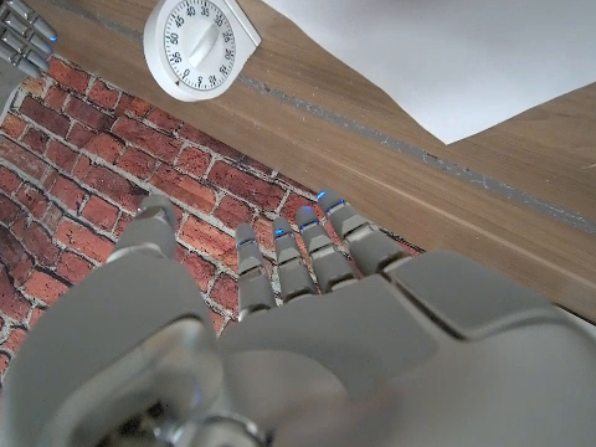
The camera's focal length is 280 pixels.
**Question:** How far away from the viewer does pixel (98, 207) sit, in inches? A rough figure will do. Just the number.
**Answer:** 24

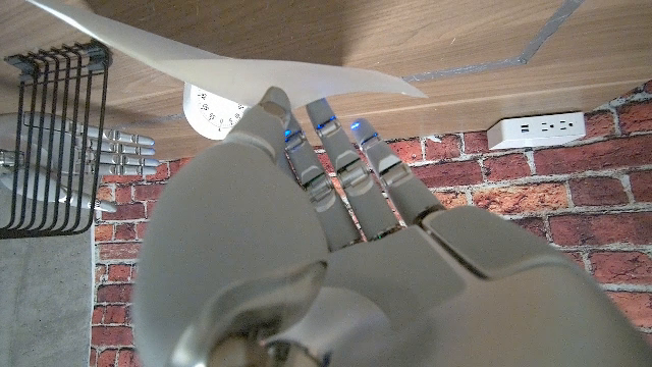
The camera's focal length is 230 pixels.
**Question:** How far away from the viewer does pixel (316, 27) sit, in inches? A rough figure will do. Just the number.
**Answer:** 10

